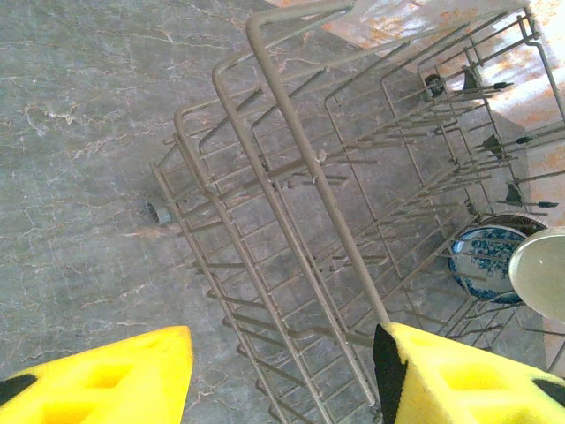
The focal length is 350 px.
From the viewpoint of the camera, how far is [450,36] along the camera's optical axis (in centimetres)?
49.2

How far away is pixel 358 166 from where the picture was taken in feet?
1.562

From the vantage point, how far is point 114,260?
0.310 metres

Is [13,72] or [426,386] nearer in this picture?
[426,386]

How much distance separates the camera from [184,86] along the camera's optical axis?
0.368 meters

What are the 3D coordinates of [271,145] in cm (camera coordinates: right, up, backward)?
(-0.8, 8.0, -41.0)

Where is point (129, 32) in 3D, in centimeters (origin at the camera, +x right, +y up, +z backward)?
(-15.0, 18.2, -34.7)

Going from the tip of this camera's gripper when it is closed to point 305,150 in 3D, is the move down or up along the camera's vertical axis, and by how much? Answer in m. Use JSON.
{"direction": "up", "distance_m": 0.058}

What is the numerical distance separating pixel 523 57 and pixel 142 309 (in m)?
0.640

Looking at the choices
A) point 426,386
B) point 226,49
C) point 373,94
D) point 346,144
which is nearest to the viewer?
point 426,386

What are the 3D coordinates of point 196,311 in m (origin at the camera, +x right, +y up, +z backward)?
(-0.080, -0.096, -0.339)

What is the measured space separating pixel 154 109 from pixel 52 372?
1.057ft

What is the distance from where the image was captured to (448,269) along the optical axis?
1.752 ft

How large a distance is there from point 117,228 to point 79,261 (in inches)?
1.66

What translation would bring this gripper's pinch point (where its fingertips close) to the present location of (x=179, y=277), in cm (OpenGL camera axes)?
(-9.7, -2.8, -24.3)

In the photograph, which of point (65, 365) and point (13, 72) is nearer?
point (65, 365)

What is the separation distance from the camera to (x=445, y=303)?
522 millimetres

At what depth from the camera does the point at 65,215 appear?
0.297 m

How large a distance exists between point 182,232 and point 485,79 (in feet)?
1.872

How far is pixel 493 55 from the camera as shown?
0.517 metres

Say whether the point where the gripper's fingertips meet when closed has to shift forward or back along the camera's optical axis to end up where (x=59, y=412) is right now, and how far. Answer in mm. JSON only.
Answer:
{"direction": "back", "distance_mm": 34}

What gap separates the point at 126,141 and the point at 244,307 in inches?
7.97

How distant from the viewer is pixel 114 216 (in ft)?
1.035

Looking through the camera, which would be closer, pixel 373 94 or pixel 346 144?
pixel 346 144

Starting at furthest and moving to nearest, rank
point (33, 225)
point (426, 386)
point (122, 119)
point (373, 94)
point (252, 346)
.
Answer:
point (373, 94)
point (252, 346)
point (122, 119)
point (33, 225)
point (426, 386)

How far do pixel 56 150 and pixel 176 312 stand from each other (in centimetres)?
18.0

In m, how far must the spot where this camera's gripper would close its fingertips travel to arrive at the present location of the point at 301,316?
0.315
